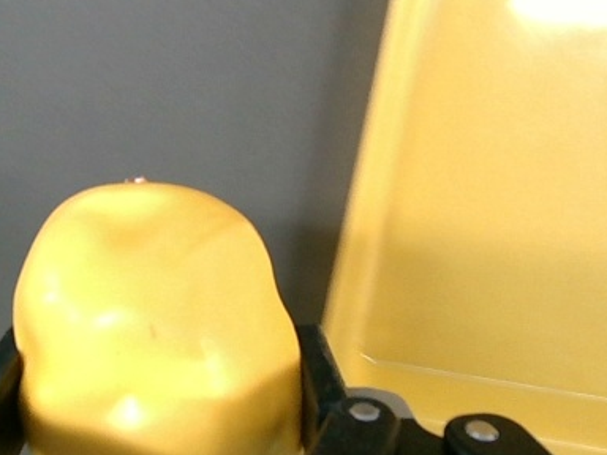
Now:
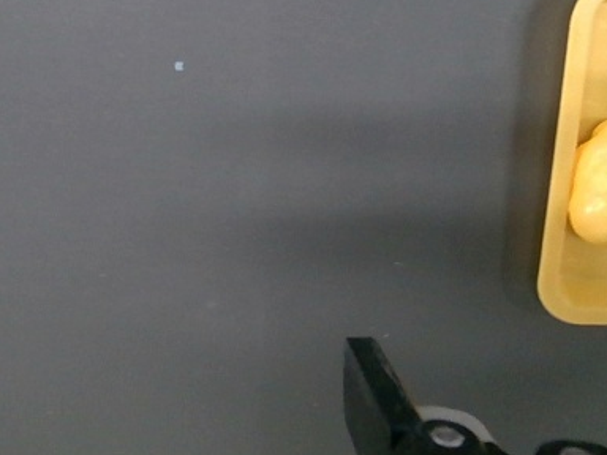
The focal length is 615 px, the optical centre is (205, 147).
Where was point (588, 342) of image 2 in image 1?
hidden
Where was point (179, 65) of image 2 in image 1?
out of view
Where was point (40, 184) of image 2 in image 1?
out of view
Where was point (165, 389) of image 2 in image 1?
out of view
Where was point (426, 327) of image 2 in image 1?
hidden
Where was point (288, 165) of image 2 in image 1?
out of view
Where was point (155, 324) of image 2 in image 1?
out of view
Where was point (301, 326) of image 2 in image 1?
out of view
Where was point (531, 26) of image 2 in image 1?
out of view
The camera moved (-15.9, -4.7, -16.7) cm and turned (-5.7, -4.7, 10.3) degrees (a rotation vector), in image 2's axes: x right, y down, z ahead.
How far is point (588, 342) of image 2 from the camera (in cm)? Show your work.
Same point in image 1: hidden, so can't triangulate
Estimated depth ≈ 49.9 cm
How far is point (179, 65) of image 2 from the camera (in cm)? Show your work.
Same point in image 1: out of view, so can't triangulate
Estimated depth ≈ 46.3 cm
